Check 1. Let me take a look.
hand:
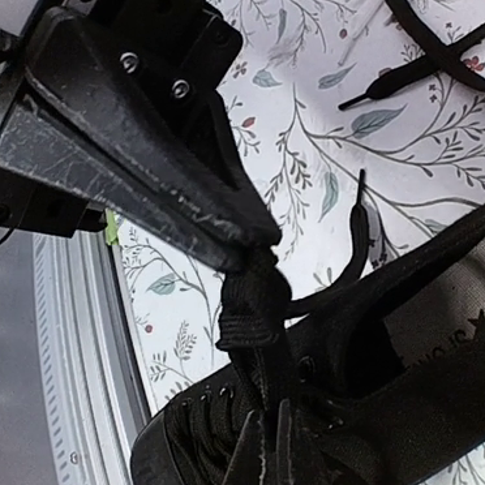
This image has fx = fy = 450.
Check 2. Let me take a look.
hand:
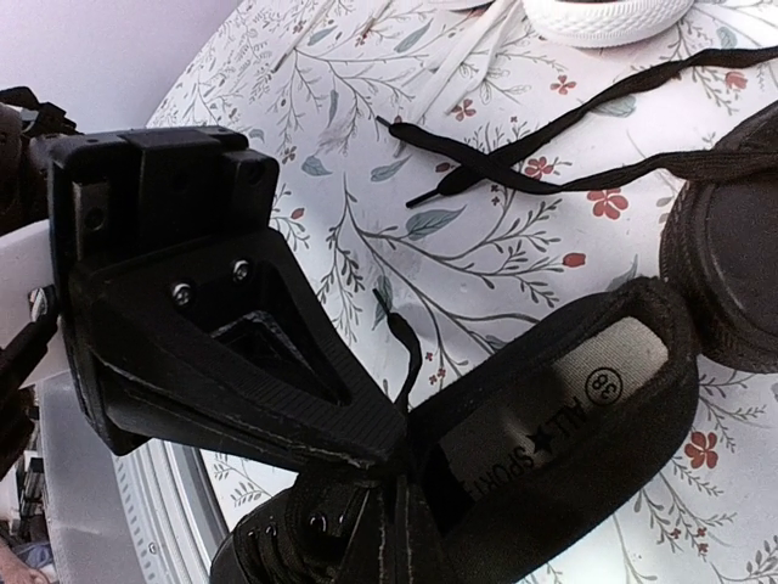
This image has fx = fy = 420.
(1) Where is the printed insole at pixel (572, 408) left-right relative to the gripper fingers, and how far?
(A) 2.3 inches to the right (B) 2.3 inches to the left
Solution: (A)
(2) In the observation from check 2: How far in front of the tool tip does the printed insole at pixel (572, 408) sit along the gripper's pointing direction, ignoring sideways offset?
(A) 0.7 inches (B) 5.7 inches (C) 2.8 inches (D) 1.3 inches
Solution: (D)
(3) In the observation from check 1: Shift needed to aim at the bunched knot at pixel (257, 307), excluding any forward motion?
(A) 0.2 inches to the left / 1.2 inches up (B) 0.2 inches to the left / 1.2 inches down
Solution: (A)
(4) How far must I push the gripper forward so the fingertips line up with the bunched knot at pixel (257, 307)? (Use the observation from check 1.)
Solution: 0.3 inches.
